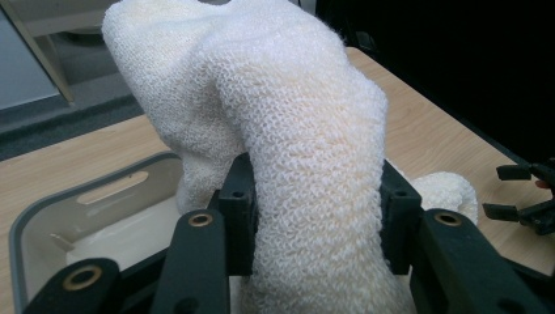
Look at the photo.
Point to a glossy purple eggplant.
not in view
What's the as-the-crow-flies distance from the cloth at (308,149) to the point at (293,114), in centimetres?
1.1 centimeters
